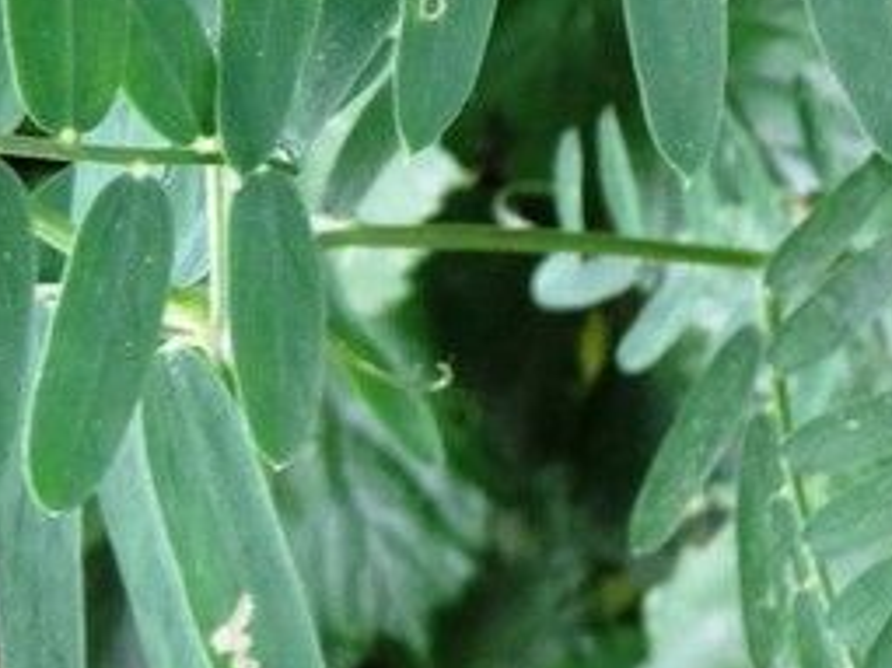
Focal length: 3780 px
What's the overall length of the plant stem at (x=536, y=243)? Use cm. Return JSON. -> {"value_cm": 2.6}
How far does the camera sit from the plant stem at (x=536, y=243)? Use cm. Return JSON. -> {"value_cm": 22.2}
